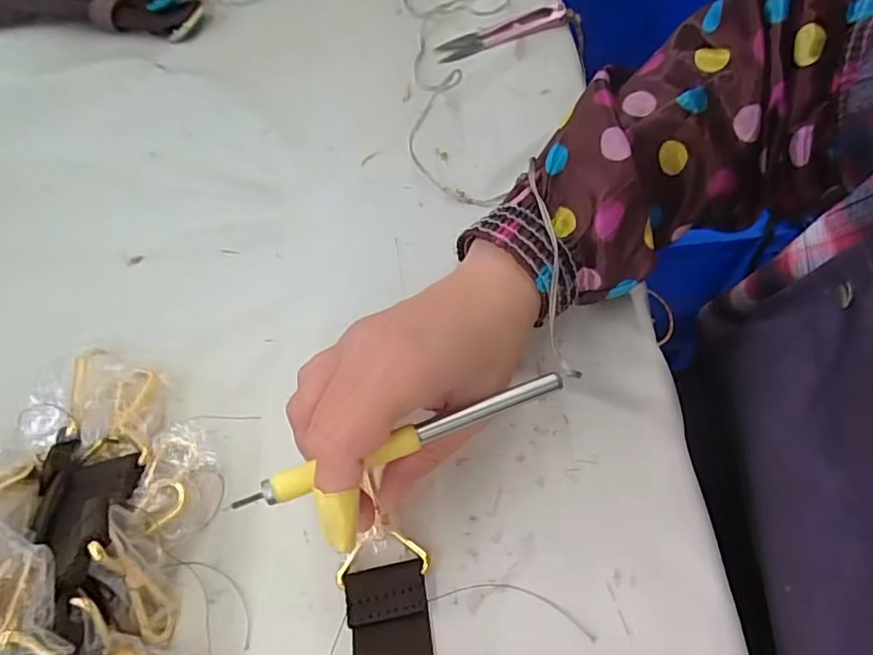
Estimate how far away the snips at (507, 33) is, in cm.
42.9
